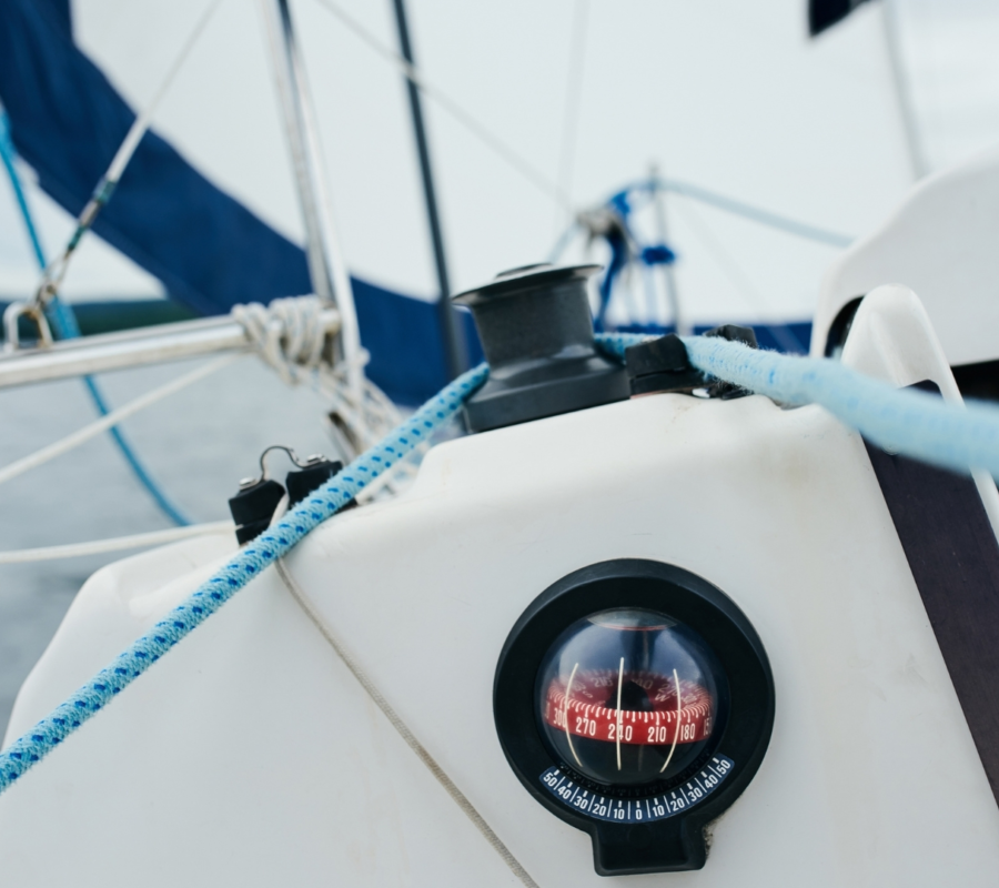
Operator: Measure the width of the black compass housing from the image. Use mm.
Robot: Approximately 119 mm
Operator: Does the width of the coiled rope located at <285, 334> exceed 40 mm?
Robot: Yep
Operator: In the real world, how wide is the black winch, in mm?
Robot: Approximately 77 mm
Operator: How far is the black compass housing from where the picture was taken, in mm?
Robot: Approximately 530 mm
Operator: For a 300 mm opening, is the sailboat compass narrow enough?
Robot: Yep
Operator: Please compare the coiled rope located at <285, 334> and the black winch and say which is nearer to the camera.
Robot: The black winch
